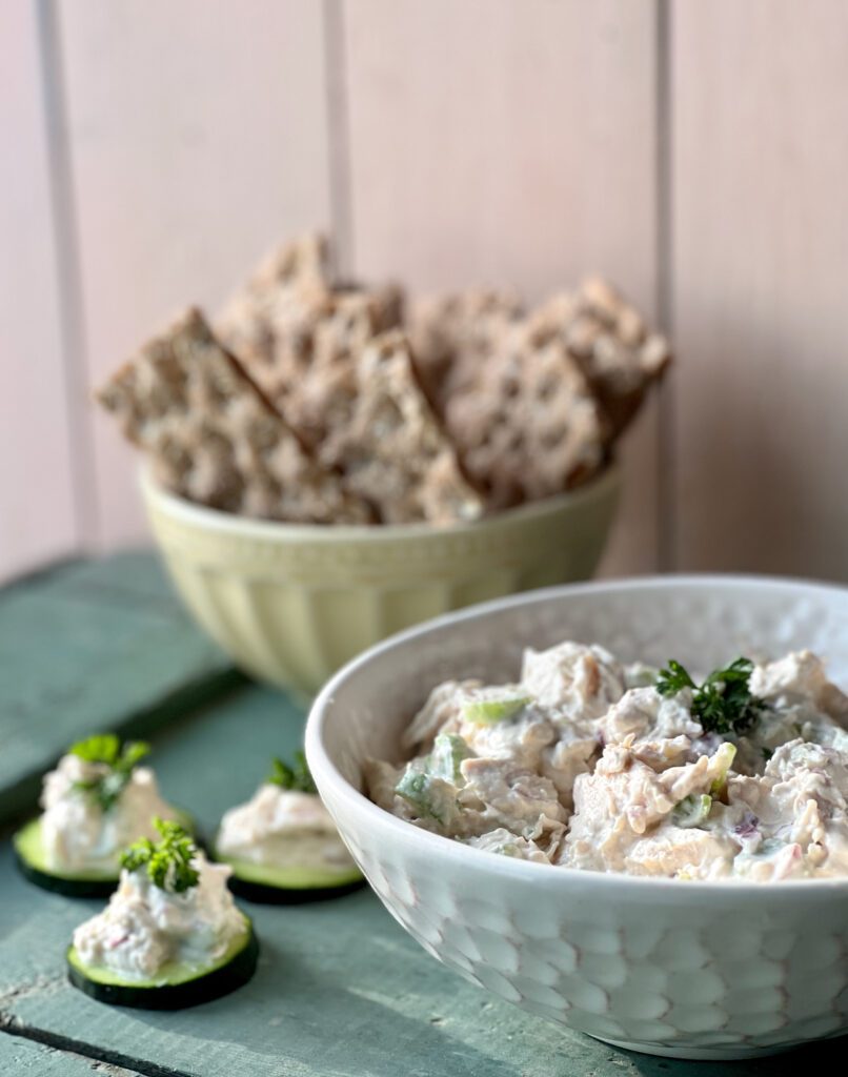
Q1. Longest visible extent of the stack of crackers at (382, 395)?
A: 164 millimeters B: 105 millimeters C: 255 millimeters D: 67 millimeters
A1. A

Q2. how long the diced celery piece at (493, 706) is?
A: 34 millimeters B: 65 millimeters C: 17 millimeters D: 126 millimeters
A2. C

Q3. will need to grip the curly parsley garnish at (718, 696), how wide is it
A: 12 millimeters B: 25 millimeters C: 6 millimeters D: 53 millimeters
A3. B

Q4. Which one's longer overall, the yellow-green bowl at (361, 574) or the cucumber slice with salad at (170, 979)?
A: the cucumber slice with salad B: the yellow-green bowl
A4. B

